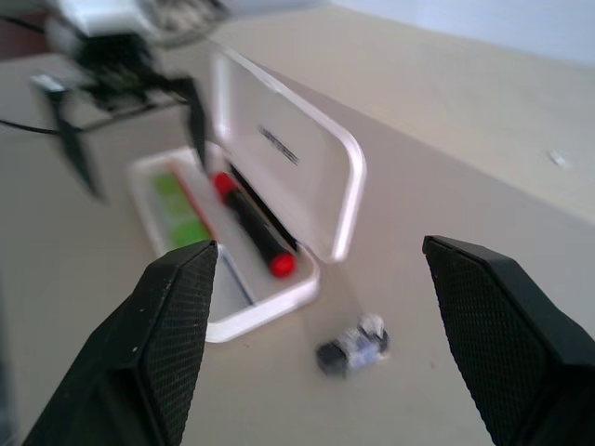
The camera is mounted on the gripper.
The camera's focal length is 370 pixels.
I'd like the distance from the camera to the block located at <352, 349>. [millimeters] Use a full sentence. The range from the camera to the block located at <352, 349> is 190mm.
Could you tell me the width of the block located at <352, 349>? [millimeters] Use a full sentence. Width-wise, the block located at <352, 349> comes in at 21mm.
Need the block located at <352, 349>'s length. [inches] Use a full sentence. The true length of the block located at <352, 349>, not its pixel size, is 1.6in.
